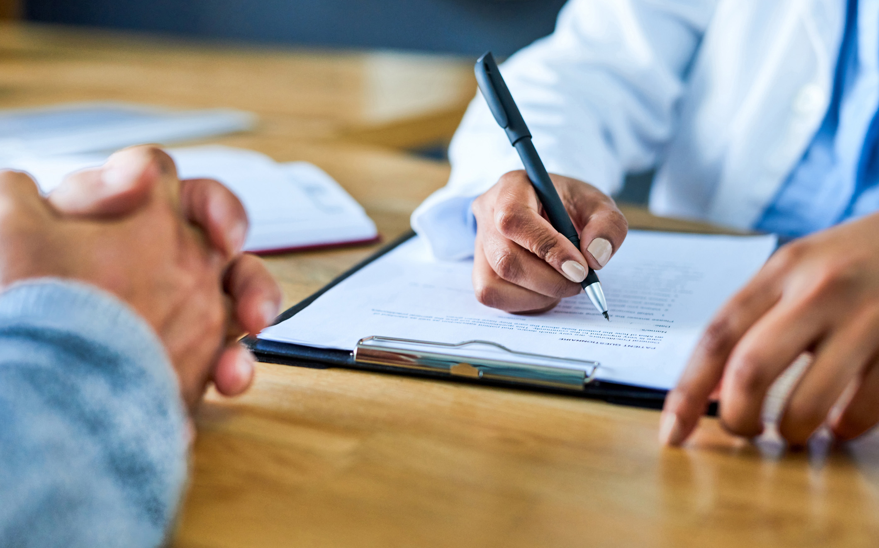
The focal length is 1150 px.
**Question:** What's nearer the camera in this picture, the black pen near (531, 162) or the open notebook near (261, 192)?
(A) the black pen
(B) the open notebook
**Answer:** (A) the black pen

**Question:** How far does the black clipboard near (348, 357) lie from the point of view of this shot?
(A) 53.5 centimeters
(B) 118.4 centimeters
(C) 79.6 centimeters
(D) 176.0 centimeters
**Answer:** (A) 53.5 centimeters

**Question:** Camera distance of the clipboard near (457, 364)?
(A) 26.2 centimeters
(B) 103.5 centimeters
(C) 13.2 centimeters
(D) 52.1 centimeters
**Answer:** (D) 52.1 centimeters

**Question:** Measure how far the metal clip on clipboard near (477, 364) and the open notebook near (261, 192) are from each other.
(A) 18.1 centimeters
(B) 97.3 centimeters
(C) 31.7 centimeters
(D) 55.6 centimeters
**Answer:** (C) 31.7 centimeters

